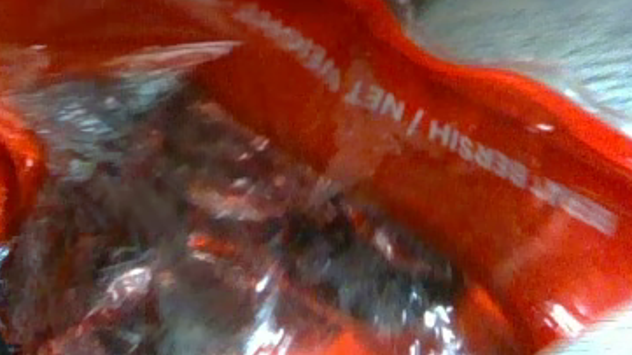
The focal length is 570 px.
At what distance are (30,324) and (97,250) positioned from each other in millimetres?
18

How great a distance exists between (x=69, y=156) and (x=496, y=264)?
0.211ft

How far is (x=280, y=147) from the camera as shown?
0.266ft

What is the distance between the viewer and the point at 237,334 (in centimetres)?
8.5

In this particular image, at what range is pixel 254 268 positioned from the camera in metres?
0.08

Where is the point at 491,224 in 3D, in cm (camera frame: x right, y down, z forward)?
(2.3, 0.6, 8.1)

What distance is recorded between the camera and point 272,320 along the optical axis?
0.09 m

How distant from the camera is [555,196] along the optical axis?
8.0 centimetres

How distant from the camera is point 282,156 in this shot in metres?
0.08

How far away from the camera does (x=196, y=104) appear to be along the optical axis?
8.1 centimetres

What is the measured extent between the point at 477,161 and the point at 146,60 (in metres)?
0.05

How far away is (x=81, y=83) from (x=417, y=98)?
0.157 ft

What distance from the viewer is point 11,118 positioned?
81 millimetres

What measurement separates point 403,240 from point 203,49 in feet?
0.13

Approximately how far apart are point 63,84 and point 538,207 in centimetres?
6.8

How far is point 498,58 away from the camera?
103mm

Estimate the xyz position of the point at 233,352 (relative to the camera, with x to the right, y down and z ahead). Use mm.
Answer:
(-13, 26, 86)

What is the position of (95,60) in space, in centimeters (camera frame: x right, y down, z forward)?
(-3.2, -1.7, 7.9)
